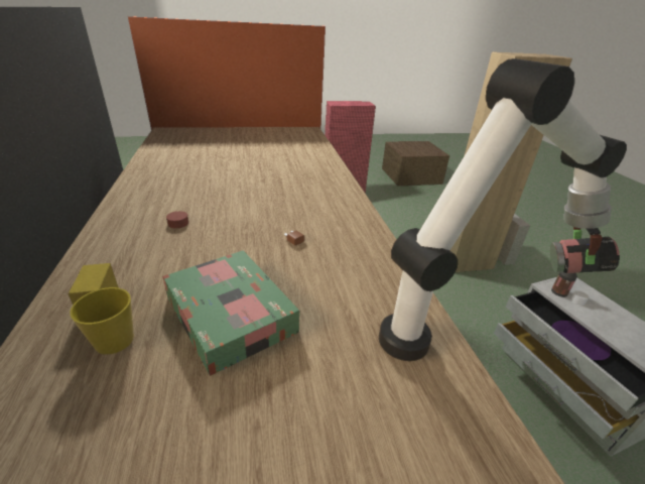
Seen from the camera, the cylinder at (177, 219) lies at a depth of 99.0 cm.
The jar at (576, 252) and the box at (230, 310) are 75.6 cm apart.
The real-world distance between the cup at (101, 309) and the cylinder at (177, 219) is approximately 38.4 cm.
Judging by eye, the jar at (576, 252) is 80.4 cm from the camera.
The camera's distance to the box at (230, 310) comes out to 65.7 cm.
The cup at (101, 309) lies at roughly 65.3 cm from the camera.
